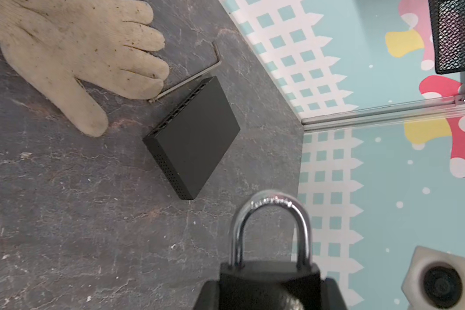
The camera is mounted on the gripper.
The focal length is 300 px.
To grasp the black box, the gripper must open about 0.104 metres.
The nearer to the camera, of the black box and the padlock, is the padlock.
The vector from the padlock at pixel 269,302 to the black box at pixel 190,142 has a length of 0.343 metres.
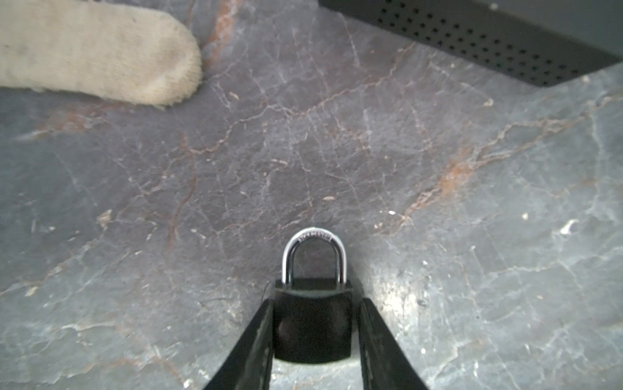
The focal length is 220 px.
To grasp the black padlock, the gripper must open about 0.030 metres.
The vector from the black padlock at pixel 312,312 to the silver shackle at pixel 308,233 has a length of 0.029 metres.
